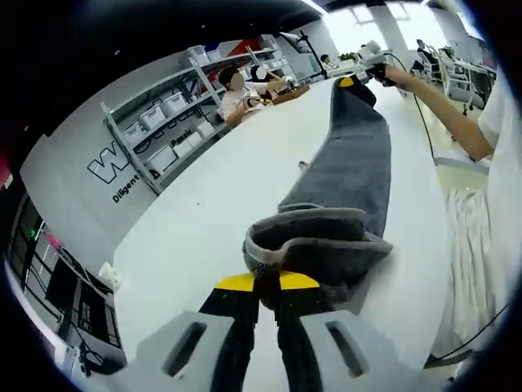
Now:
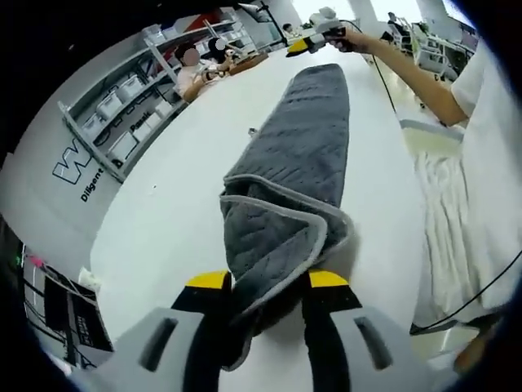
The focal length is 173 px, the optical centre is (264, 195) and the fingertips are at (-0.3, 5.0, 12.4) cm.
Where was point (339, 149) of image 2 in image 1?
[383, 187]
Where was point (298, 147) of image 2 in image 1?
[346, 183]
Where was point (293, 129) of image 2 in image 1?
[341, 166]
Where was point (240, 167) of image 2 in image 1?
[292, 197]
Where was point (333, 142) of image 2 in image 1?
[377, 181]
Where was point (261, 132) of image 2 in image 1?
[311, 166]
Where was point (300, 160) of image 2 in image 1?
[348, 196]
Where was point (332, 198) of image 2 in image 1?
[375, 232]
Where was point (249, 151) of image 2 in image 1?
[301, 183]
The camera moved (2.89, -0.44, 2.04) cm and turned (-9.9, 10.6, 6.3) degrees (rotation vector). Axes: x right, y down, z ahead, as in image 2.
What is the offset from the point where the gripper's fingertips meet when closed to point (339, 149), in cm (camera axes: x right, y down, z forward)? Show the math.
Same point in image 1: (383, 187)
Lens distortion: too large to triangulate
Depth: about 22.3 cm
Right of the camera: about 10.8 cm
Down from the camera: about -6.6 cm
Offset = (right, down, depth) - fingertips = (10.8, -6.6, 22.3) - (-0.3, 5.0, 12.4) = (11.1, -11.6, 9.9) cm
Between the fingers? no
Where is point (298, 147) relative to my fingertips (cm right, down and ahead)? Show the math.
Same point in image 1: (346, 183)
Lens distortion: too large to triangulate
Depth: about 25.4 cm
Right of the camera: about 5.3 cm
Down from the camera: about -7.4 cm
Offset = (right, down, depth) - fingertips = (5.3, -7.4, 25.4) - (-0.3, 5.0, 12.4) = (5.6, -12.4, 13.0) cm
Between the fingers? no
